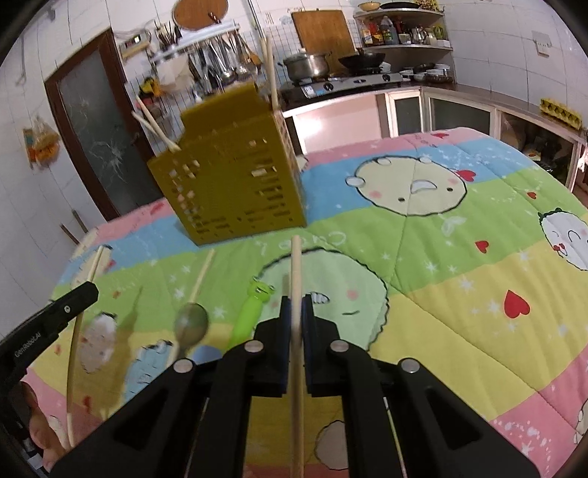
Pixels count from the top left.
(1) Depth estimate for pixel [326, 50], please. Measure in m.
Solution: 1.255 meters or so.
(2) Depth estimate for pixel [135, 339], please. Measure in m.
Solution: I'd say 0.191 meters.
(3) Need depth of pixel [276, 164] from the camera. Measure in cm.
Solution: Pixel [276, 164] sits about 21.7 centimeters away.
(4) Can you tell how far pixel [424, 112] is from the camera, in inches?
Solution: About 46.3 inches from the camera.
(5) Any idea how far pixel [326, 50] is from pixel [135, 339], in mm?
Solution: About 1879 millimeters.
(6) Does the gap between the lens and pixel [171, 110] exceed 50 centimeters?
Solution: Yes.
